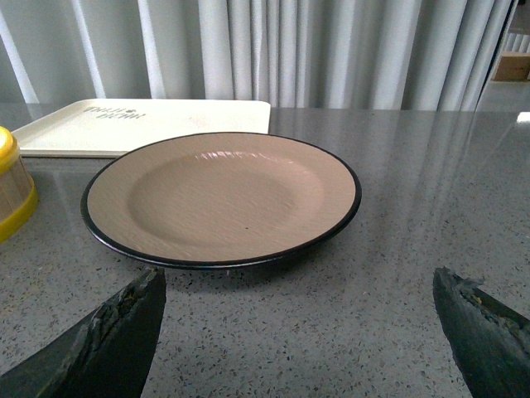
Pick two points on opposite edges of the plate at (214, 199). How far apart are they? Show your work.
True size ~ 21.3 cm
Edges: (81, 206), (360, 194)
Size in the image = sqrt((360 - 81)**2 + (206 - 194)**2) = 279 px
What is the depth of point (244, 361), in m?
0.188
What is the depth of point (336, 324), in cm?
21.1
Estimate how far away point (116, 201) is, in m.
0.264
